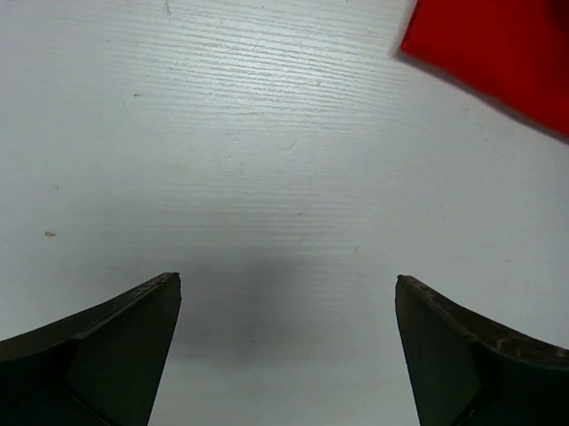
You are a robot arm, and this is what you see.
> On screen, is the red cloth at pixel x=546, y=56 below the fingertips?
no
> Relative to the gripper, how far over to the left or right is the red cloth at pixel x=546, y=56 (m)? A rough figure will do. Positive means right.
0.17
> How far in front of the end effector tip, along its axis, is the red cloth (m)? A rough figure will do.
0.17
